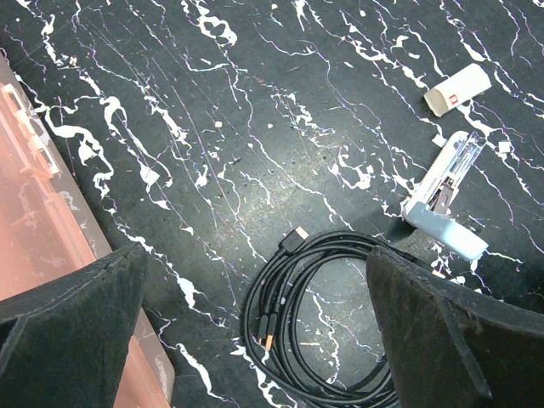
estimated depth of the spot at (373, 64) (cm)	37
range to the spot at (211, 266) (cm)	33
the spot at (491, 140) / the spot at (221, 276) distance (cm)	30
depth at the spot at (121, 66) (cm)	35
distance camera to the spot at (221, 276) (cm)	33
